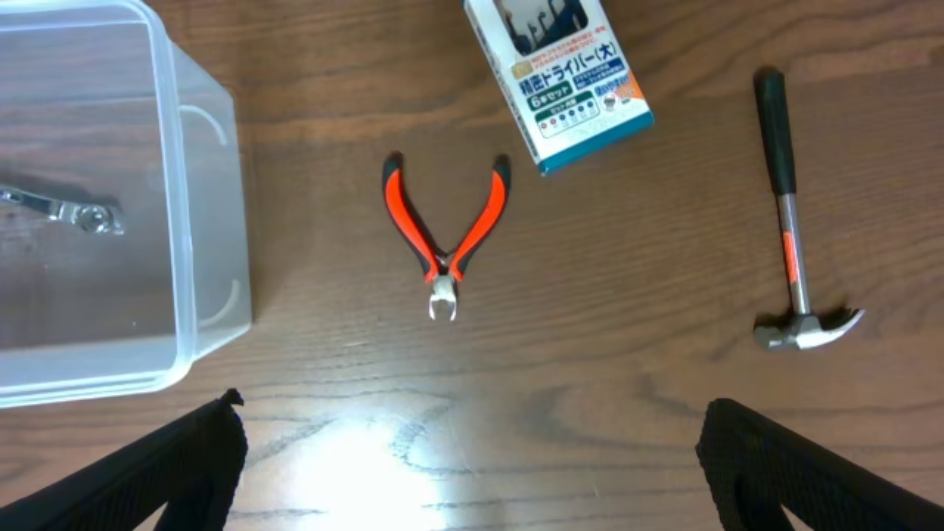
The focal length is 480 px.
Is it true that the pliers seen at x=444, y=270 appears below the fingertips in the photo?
No

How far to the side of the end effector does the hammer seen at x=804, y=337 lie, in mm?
Right by 217 millimeters

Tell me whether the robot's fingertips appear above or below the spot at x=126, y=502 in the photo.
Above

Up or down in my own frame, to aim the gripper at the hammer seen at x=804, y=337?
Down

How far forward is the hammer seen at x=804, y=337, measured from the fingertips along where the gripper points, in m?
0.190 meters

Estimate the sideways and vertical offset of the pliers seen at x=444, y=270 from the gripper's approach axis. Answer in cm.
Left by 1.7 centimeters / down by 6.4 centimeters

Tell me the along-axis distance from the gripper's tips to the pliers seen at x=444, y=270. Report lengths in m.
0.213 meters

